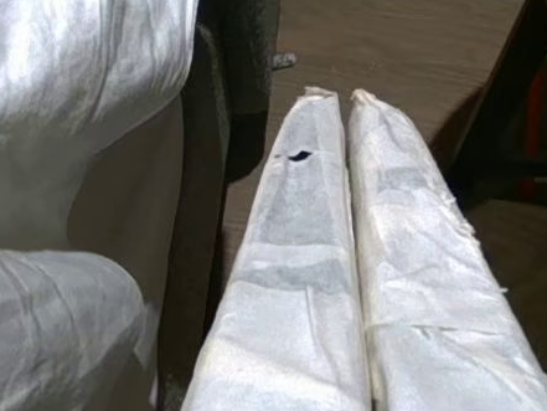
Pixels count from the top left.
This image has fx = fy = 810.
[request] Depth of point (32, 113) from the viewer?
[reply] ~19.8 cm
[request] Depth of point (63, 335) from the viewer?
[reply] ~22.1 cm
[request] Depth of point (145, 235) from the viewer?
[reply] ~42.7 cm
